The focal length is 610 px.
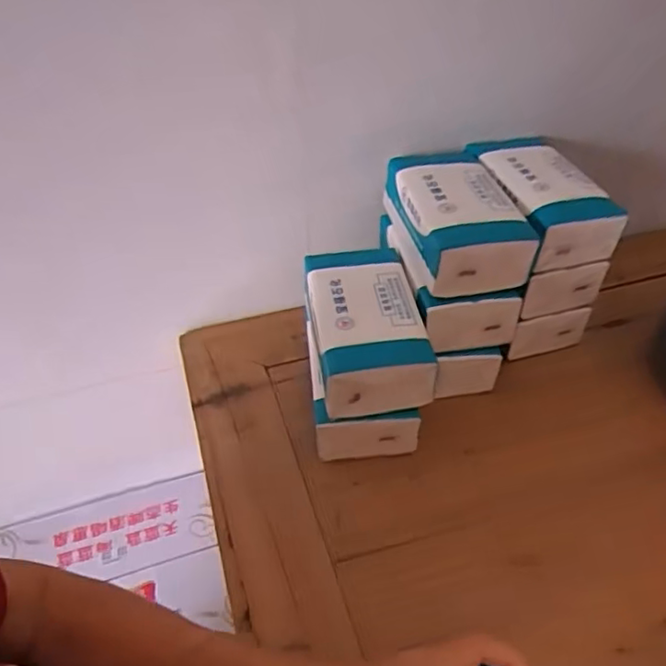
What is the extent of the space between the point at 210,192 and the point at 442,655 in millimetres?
429

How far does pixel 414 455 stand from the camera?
0.544 m

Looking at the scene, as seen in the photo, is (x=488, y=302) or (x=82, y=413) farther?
(x=82, y=413)

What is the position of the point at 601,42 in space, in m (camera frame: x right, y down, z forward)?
(0.294, -0.319, 0.657)

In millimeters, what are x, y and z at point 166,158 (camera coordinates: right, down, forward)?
(-145, -153, 548)

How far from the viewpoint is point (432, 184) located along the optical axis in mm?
560

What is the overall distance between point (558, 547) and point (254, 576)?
241mm

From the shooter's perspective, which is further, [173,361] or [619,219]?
[173,361]

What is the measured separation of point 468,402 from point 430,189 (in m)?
0.207

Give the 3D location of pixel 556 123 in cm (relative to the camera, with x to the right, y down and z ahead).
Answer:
(29.4, -27.6, 79.3)

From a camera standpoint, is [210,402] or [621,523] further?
[210,402]

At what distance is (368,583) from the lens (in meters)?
0.469

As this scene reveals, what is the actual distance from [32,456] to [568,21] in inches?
30.04

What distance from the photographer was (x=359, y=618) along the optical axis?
0.455 meters

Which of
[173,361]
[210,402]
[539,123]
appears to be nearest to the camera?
[210,402]

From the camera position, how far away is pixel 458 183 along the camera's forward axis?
562 mm

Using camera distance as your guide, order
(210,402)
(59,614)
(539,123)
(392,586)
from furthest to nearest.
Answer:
1. (539,123)
2. (210,402)
3. (392,586)
4. (59,614)

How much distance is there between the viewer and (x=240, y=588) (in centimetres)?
46.8

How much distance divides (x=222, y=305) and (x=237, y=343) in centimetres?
5.1

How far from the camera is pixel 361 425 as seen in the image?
20.37 inches

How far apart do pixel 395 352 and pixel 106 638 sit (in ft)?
0.897

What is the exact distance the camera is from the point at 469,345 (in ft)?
1.852

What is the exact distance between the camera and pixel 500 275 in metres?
0.519
